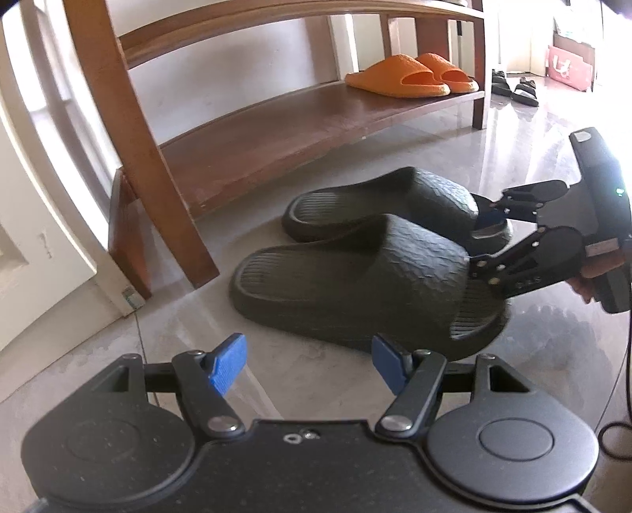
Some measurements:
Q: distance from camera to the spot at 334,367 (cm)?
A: about 23.0 centimeters
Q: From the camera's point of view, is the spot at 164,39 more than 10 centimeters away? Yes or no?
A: yes
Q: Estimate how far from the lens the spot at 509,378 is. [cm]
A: about 7.4 centimeters
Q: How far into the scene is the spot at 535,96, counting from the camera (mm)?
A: about 673 millimeters
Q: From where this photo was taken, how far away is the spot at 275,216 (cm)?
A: about 39.6 centimeters
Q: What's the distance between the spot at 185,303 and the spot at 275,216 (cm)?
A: about 16.8 centimeters
